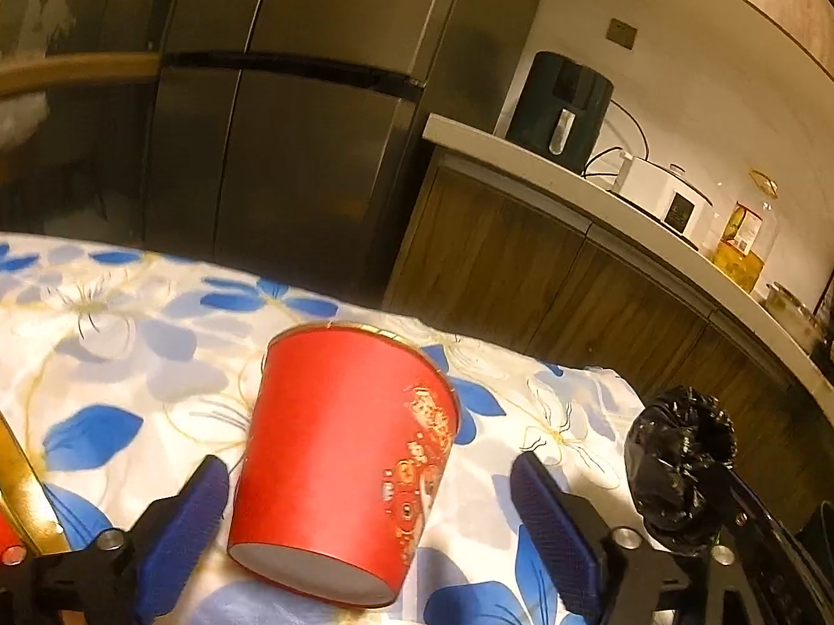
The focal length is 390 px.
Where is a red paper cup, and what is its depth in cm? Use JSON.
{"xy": [354, 422], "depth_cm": 10.9}
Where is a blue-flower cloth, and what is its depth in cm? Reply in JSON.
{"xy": [120, 362], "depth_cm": 16.7}
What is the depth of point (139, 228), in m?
0.962
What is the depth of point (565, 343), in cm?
68.0
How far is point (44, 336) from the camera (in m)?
0.161
